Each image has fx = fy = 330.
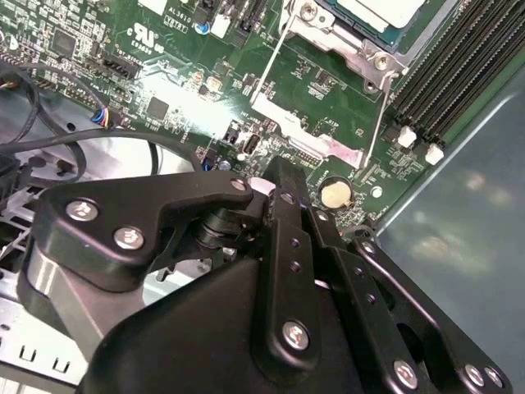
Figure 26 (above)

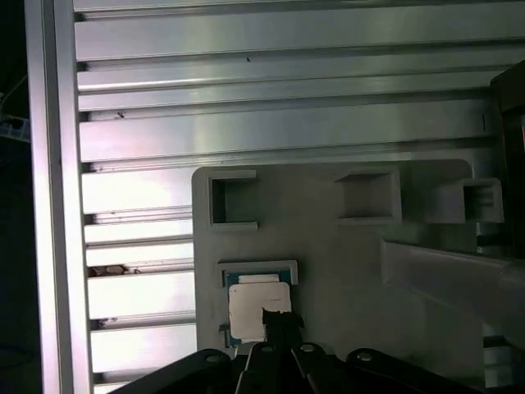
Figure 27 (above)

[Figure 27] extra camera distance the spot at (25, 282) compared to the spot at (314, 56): 76.0 cm
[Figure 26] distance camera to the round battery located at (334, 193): 21.2 cm
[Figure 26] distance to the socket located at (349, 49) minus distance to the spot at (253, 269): 8.2 cm
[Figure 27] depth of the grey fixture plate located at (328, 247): 24.5 cm
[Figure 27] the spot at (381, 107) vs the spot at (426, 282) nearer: The spot at (426, 282)
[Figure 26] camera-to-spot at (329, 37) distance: 16.8 cm
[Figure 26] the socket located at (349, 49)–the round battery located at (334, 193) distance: 8.6 cm
